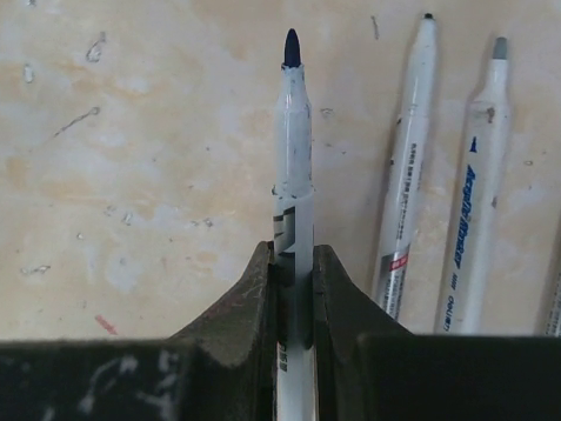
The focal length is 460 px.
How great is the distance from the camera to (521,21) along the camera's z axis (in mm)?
136

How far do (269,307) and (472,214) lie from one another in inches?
3.03

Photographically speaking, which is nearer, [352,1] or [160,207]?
[352,1]

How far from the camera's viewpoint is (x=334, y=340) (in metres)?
0.077

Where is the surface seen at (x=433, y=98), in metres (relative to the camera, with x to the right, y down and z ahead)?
(0.049, -0.036, 0.144)

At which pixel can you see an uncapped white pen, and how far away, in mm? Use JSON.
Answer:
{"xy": [291, 129], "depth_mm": 110}

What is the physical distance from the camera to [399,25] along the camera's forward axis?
0.462ft

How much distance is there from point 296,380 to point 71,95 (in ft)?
0.386

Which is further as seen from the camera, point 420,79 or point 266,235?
point 266,235

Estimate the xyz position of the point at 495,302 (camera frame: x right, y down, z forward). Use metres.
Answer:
(0.075, 0.032, 0.156)

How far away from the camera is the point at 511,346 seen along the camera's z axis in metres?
0.033

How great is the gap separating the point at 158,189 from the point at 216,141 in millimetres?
27

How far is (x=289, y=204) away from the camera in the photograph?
11.7 cm

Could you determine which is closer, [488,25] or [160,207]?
[488,25]

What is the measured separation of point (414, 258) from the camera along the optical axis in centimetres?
15.6

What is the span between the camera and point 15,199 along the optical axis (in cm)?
16.8

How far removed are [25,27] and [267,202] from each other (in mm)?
99

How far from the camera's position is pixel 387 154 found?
15.0 cm
